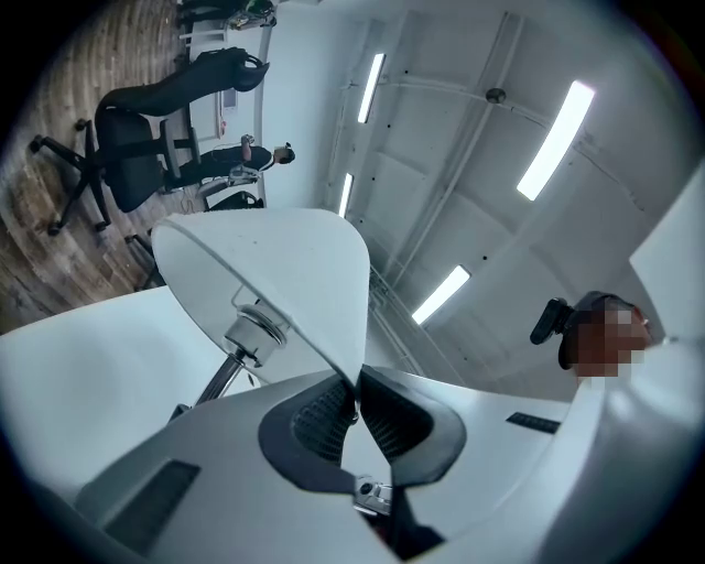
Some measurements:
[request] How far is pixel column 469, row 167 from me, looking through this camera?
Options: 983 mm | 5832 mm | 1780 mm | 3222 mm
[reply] 1780 mm
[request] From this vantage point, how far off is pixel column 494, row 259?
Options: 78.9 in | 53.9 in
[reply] 78.9 in
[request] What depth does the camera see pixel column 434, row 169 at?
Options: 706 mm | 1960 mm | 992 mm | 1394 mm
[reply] 1960 mm
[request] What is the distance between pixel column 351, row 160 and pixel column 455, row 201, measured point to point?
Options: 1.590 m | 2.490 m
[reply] 2.490 m
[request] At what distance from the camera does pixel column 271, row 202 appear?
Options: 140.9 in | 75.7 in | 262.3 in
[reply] 140.9 in
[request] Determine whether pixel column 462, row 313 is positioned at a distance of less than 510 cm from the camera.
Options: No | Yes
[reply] Yes
